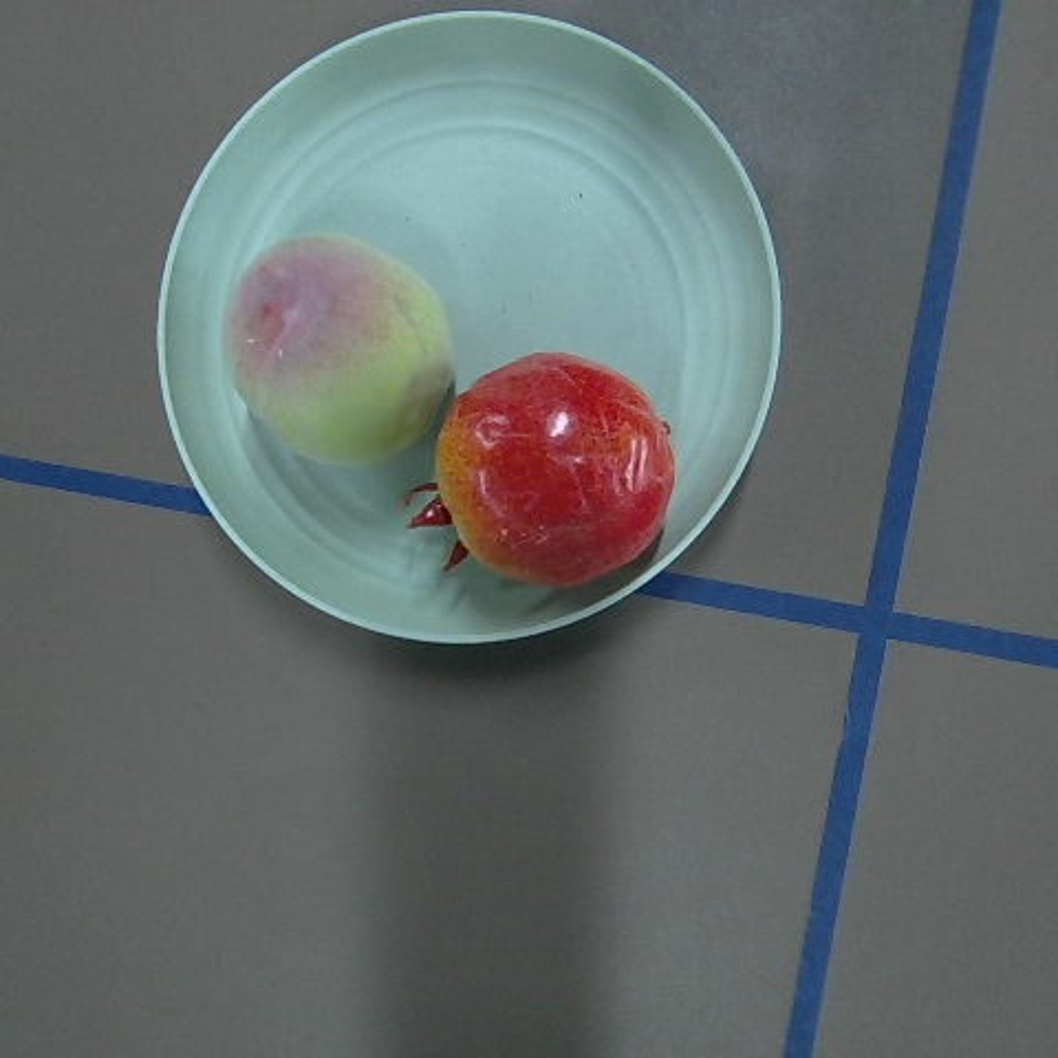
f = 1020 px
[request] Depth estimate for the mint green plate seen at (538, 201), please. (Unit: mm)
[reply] 387 mm
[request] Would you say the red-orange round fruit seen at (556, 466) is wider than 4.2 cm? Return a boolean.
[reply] true
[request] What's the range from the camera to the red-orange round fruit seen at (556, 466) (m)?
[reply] 0.313 m
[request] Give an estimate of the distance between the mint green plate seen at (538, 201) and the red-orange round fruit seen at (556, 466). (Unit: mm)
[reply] 129 mm
